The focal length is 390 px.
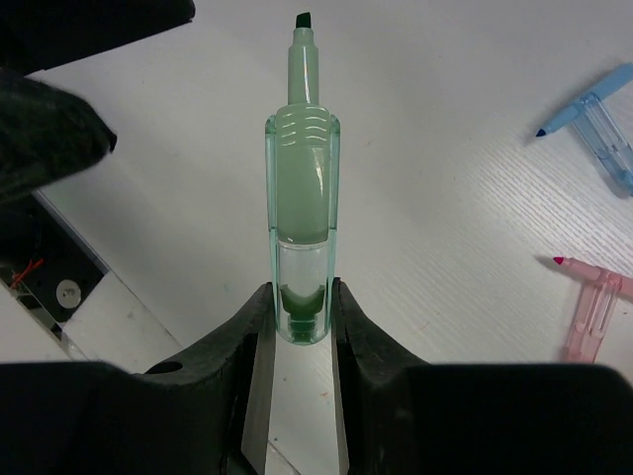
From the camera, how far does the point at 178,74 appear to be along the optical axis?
37.0 cm

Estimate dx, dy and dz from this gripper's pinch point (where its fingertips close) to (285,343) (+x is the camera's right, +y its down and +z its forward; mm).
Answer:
(-24, 73, 200)

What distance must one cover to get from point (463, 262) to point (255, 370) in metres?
0.257

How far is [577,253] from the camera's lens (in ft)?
0.969

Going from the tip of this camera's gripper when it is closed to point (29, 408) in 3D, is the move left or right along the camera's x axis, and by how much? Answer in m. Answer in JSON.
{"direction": "left", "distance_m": 0.019}

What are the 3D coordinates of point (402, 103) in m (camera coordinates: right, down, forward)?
(0.069, -0.114, 0.324)

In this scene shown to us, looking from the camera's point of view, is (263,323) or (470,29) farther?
(470,29)

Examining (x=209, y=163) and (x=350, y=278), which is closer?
(x=350, y=278)

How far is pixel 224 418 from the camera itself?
6.6 cm

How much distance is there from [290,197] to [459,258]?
217mm

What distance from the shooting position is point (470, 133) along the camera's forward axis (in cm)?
31.2

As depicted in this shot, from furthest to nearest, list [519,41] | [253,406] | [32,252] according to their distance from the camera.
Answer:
1. [32,252]
2. [519,41]
3. [253,406]

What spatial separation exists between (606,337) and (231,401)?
32.3cm

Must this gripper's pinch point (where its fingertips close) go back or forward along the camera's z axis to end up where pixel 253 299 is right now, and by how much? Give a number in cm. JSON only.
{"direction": "back", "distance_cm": 2.6}

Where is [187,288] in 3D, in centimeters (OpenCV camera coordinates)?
(-12.4, 4.6, 37.0)

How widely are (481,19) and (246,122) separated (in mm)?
212

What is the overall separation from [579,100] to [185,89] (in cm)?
32.8

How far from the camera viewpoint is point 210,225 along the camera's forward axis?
36.4 centimetres

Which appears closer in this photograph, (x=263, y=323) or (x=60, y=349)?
(x=263, y=323)

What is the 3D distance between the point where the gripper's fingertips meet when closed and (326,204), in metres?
0.034

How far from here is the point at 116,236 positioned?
387 millimetres

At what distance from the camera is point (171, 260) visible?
0.373 meters

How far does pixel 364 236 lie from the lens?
0.332 meters

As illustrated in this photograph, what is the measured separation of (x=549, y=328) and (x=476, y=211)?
0.348ft

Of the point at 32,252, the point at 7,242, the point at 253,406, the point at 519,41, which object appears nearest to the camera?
the point at 253,406

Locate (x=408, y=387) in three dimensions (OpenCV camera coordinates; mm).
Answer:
(9, 14, 37)

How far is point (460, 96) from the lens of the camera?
0.313 meters
